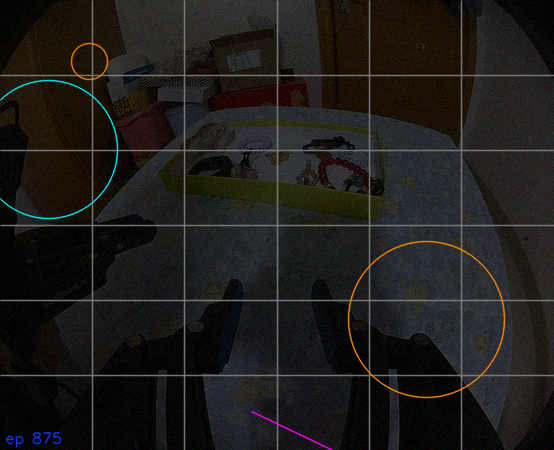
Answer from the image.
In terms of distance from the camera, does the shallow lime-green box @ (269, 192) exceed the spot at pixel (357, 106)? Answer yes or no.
no
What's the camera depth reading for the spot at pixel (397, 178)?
The depth is 237 mm.
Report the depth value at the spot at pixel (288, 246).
I'd estimate 193 mm.
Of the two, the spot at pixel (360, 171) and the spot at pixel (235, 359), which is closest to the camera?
Closer: the spot at pixel (235, 359)
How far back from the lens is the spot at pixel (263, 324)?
151 mm.
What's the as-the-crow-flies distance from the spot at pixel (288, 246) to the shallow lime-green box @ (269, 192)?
Roughly 61 mm in a straight line.
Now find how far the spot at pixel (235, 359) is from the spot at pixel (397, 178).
My estimate is 268 mm.
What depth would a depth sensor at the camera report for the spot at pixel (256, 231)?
I'd say 208 mm.
